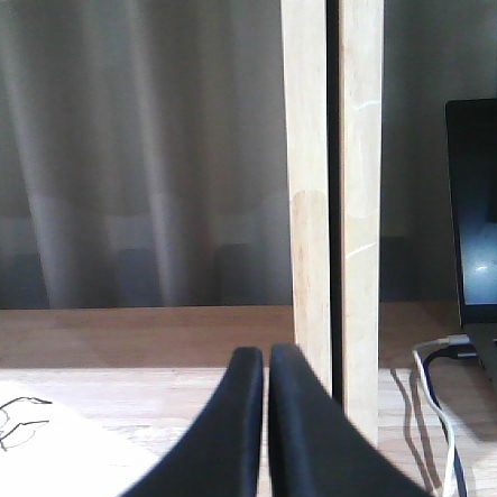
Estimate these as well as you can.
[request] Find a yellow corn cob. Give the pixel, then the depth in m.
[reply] no yellow corn cob in view
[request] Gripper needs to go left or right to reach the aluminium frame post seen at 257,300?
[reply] no aluminium frame post visible
